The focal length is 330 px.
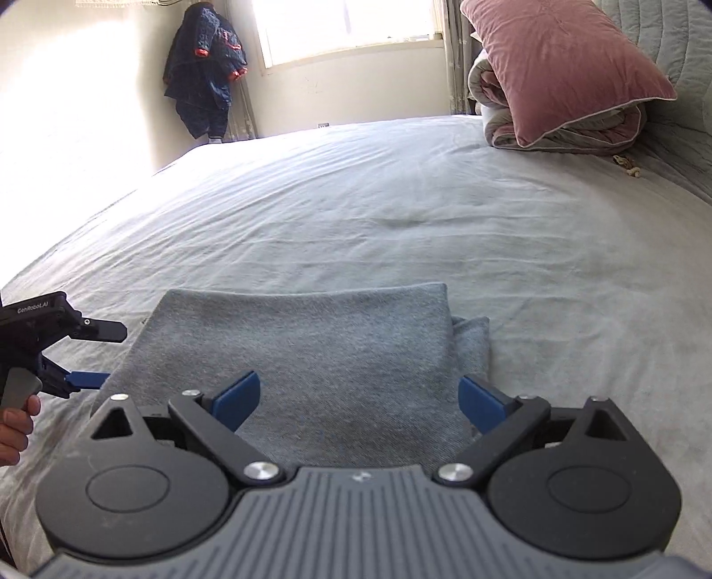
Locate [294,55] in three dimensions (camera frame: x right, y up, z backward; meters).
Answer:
(-0.506, 1.829, -2.010)

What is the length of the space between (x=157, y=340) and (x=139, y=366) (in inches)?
1.31

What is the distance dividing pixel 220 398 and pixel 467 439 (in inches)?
5.46

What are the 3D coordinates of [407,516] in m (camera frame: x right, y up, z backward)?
(0.008, -0.036, -0.045)

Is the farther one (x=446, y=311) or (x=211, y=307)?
(x=211, y=307)

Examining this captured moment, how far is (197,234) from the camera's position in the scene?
539mm

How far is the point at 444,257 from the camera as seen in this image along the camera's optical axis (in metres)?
0.36

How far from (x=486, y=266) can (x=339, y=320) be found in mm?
171

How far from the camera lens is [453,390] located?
0.20 m

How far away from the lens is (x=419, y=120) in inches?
47.27

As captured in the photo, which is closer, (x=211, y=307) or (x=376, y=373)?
(x=376, y=373)

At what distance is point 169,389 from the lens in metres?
0.23

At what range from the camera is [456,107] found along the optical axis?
72.59 inches

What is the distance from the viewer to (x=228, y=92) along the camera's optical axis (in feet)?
6.29

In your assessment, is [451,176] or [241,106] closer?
[451,176]

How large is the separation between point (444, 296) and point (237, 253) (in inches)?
12.34

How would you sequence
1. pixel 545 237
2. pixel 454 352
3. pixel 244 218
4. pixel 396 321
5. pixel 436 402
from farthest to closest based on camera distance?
1. pixel 244 218
2. pixel 545 237
3. pixel 396 321
4. pixel 454 352
5. pixel 436 402

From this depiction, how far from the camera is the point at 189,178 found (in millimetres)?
1006

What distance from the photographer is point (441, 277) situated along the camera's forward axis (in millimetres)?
332

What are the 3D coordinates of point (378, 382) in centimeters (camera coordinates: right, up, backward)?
(1.2, -5.6, -20.9)

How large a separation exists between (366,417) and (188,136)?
259.2 centimetres

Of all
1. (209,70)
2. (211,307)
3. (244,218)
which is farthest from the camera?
(209,70)

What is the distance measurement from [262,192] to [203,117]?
1.85 metres
